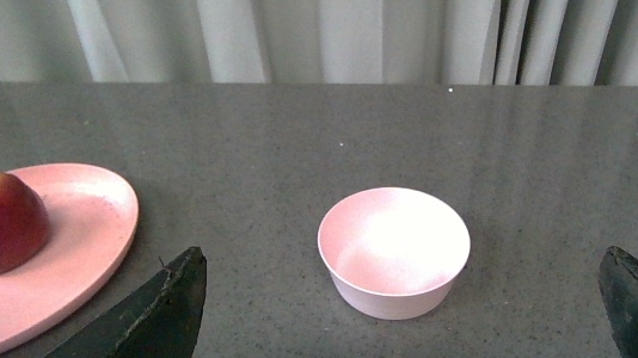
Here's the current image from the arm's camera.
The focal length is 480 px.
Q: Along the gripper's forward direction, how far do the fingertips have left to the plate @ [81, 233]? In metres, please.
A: 0.264 m.
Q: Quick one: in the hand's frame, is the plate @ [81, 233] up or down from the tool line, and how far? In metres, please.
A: 0.213 m down.
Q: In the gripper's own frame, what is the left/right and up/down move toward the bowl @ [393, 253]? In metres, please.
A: 0.018 m right, 0.220 m down.
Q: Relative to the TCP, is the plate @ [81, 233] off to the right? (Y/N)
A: N.
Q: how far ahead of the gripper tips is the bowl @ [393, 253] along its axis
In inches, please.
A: 9.7 in.
